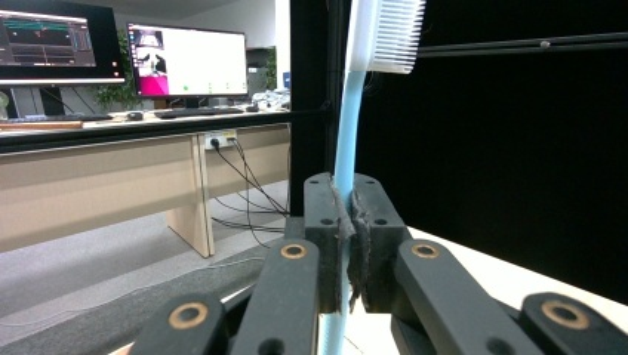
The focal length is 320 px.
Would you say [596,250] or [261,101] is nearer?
[596,250]

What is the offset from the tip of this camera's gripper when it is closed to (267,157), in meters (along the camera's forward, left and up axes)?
(1.539, 0.249, 0.111)

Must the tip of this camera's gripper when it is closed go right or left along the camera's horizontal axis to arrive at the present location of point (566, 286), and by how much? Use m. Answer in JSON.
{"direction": "right", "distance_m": 0.361}

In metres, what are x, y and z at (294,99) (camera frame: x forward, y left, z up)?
(1.297, 0.081, 0.314)

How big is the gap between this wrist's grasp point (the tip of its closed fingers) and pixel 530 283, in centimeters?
49.8

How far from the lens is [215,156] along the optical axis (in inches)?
57.57

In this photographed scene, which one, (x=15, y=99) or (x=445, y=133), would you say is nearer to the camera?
(x=445, y=133)

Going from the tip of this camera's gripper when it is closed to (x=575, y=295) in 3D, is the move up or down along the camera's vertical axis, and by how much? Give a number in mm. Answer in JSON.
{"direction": "down", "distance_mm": 159}

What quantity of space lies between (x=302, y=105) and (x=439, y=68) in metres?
0.531

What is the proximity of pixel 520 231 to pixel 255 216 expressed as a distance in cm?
135.0

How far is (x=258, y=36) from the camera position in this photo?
4.081 m

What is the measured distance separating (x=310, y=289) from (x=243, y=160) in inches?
60.43

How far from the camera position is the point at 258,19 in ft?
13.214

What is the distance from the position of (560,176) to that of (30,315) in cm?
185.4

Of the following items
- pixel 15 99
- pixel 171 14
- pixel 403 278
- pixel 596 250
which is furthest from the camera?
pixel 171 14

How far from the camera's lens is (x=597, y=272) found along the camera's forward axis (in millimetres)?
938

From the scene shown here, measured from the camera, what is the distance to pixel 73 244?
1631 mm

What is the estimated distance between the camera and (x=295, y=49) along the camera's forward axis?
1.236 m

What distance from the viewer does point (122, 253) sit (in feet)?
5.159

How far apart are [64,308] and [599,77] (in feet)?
6.246

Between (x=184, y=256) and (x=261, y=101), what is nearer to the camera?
(x=184, y=256)

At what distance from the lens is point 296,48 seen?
1.236 meters

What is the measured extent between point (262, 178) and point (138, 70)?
2.461 feet

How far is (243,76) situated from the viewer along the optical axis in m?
1.772

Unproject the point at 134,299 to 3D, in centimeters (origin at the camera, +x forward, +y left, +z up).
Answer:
(126.7, 71.4, -48.4)

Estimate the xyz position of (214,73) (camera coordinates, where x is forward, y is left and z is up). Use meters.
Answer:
(1.654, 0.516, 0.540)

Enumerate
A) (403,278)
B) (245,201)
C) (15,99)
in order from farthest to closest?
1. (245,201)
2. (15,99)
3. (403,278)
